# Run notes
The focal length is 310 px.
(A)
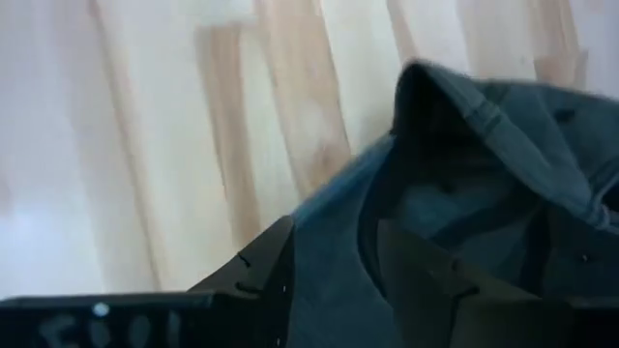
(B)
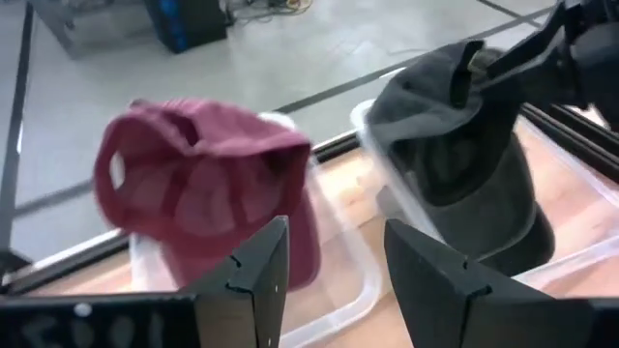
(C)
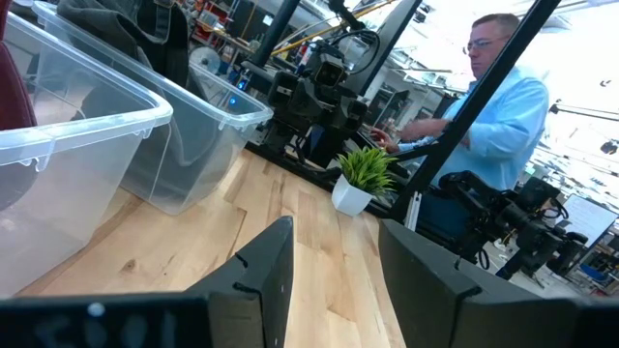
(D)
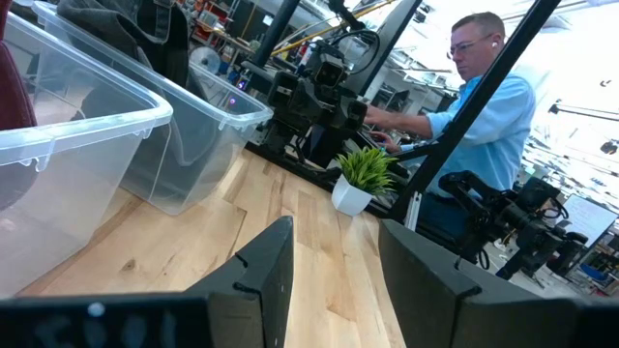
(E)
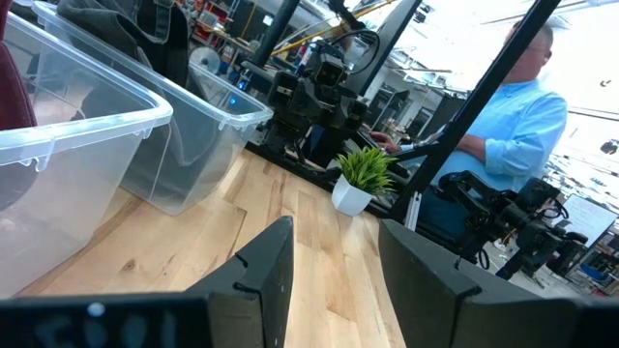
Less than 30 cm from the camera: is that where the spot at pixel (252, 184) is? no
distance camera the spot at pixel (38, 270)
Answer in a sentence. I'd say 23 cm.
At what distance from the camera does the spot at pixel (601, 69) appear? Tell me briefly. About 361 cm.
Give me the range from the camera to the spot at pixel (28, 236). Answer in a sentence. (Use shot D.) It's about 20 cm away.
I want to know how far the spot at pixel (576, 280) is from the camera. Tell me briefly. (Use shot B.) Depth: 44 cm.
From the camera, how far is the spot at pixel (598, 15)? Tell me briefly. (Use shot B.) 22 cm or so.
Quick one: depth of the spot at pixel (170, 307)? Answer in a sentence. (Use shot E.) I'd say 4 cm.
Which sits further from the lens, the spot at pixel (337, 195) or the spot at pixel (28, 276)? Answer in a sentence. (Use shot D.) The spot at pixel (337, 195), it's more distant.
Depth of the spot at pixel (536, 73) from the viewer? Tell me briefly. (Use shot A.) Maybe 23 cm.
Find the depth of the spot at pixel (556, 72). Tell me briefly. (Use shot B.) Roughly 23 cm from the viewpoint.
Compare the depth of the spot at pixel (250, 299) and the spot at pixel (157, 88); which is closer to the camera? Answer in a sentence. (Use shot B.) The spot at pixel (250, 299) is closer.
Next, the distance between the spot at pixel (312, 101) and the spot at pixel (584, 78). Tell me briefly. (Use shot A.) roughly 21 cm
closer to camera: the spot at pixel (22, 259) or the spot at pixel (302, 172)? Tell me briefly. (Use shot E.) Closer: the spot at pixel (22, 259)
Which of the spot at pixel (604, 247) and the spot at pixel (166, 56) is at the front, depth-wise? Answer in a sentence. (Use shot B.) The nearer one is the spot at pixel (604, 247).
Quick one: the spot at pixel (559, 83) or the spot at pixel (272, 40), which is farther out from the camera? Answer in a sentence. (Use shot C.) I'd go with the spot at pixel (559, 83).
